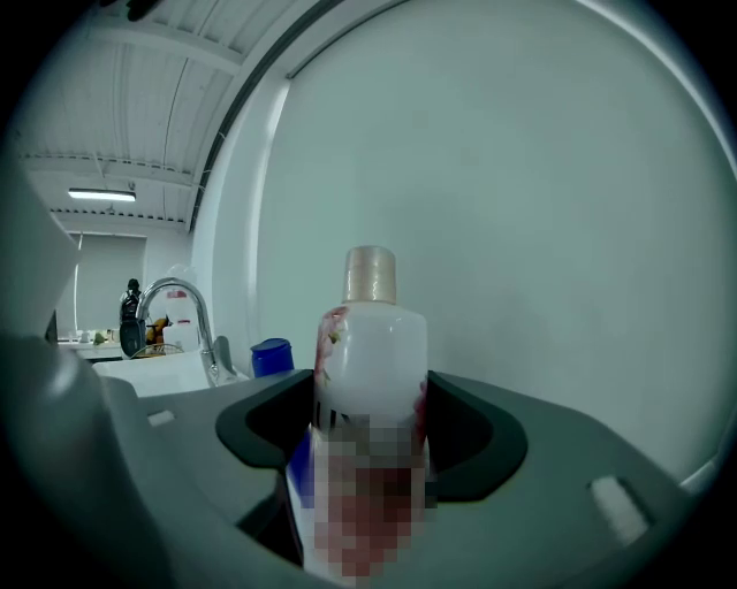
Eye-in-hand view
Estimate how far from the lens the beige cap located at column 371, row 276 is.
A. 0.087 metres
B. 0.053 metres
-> A
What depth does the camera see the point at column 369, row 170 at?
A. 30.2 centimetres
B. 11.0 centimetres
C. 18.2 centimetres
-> A
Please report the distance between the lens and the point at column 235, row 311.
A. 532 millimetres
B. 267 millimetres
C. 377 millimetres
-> A
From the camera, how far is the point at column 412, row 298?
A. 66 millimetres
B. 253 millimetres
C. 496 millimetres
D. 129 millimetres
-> B
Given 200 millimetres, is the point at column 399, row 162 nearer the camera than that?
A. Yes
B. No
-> B
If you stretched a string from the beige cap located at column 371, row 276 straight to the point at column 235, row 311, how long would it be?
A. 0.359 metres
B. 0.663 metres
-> B
